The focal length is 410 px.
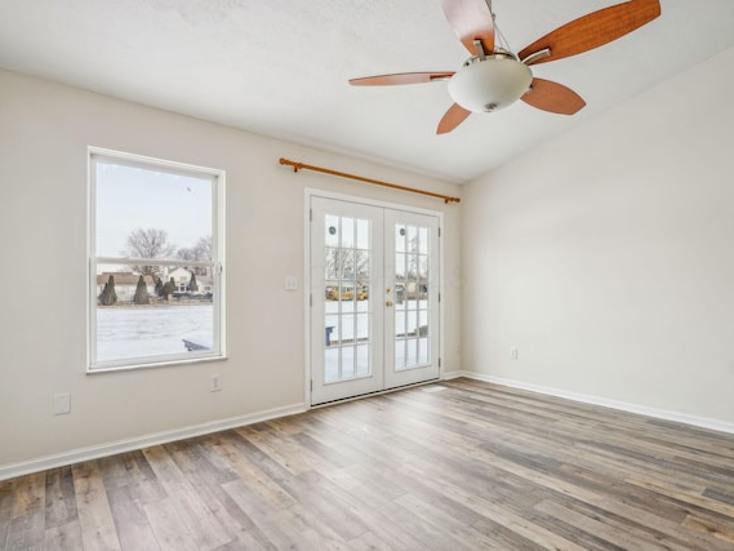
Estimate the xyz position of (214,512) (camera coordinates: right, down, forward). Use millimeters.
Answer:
(-787, 1234, 2165)

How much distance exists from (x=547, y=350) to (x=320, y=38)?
367cm

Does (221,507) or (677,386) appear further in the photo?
(677,386)

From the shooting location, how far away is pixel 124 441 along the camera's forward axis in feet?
9.79

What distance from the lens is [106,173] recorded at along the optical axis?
308 cm

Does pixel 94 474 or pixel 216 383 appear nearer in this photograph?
pixel 94 474

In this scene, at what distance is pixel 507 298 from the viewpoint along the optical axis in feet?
15.6

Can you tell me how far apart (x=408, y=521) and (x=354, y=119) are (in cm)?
307

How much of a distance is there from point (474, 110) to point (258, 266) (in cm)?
233

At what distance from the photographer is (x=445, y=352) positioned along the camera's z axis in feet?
16.8

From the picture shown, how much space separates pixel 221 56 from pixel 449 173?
2.98 meters

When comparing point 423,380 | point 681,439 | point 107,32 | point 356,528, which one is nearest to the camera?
point 356,528

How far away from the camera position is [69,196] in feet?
9.35

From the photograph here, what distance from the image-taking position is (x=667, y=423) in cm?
332

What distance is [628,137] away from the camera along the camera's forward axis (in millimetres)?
3722

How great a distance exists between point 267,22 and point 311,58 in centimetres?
40

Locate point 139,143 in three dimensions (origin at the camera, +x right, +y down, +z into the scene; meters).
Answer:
(-1.67, -0.97, 3.10)

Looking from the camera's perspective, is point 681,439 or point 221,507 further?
point 681,439

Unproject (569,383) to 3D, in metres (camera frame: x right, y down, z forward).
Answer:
(2.11, 1.13, 4.16)

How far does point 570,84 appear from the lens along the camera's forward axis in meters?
3.38

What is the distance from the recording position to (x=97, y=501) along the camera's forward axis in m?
2.33

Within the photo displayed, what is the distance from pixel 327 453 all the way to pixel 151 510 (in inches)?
42.7

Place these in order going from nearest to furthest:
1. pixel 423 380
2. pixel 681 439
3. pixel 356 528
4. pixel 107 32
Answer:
pixel 356 528
pixel 107 32
pixel 681 439
pixel 423 380
